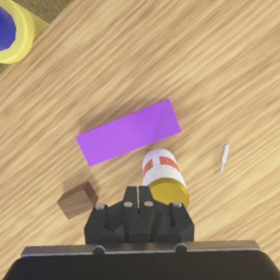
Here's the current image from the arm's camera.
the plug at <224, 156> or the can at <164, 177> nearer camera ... can
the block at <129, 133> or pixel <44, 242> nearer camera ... block at <129, 133>
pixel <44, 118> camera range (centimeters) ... 38
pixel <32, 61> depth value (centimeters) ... 36
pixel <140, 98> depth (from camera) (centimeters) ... 37
